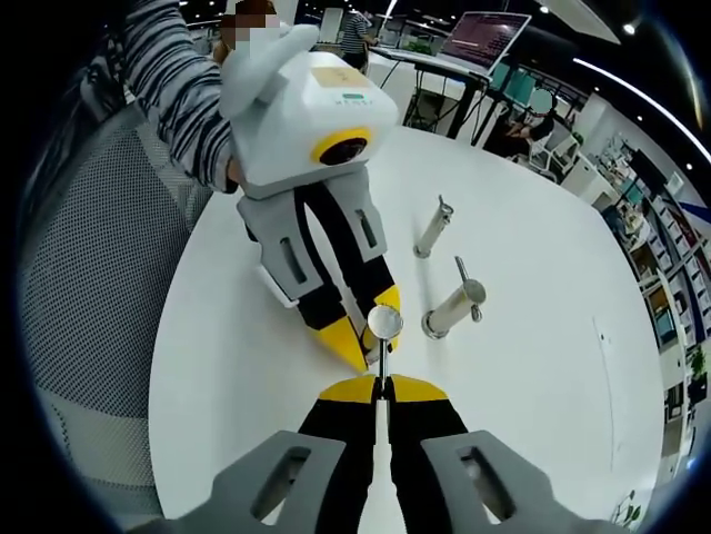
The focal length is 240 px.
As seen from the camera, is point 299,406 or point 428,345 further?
point 428,345

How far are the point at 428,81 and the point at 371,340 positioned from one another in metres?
1.986

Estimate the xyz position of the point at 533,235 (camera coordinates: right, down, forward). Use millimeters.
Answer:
(271, -61, 319)

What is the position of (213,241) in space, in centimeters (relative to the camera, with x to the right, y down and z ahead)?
(-15.7, -3.0, 19.9)

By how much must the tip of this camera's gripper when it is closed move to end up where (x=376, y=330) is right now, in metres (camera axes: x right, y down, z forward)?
(-0.001, -0.031, -0.006)

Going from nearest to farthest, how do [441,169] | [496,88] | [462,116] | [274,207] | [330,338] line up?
[274,207] < [330,338] < [441,169] < [462,116] < [496,88]

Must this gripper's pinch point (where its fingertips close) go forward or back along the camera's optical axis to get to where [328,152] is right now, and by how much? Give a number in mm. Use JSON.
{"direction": "back", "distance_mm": 44}

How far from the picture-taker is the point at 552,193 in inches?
18.60

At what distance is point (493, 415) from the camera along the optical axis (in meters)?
0.159

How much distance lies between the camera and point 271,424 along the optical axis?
13.0cm

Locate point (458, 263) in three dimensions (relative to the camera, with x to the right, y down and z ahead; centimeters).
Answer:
(6.5, -0.7, 16.5)

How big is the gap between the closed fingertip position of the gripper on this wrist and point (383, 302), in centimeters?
5.1

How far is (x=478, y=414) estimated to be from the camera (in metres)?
0.158

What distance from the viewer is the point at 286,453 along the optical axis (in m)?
0.045

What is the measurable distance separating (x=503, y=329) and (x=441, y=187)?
0.719ft

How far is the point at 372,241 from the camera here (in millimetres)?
151

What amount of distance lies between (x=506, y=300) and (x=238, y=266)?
0.910 feet

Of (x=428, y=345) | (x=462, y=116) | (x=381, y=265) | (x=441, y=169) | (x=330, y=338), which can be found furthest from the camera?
(x=462, y=116)

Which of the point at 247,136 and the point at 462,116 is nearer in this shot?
the point at 247,136

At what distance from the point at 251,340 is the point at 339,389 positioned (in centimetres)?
10.5

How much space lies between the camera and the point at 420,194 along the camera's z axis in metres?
0.301

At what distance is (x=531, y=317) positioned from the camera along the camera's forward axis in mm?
226

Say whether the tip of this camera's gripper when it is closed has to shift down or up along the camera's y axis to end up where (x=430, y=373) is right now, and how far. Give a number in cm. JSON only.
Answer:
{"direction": "down", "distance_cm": 2.0}

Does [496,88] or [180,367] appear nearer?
[180,367]

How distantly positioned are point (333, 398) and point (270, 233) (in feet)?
0.279

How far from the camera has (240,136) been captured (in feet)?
0.226

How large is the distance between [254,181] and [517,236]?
348mm
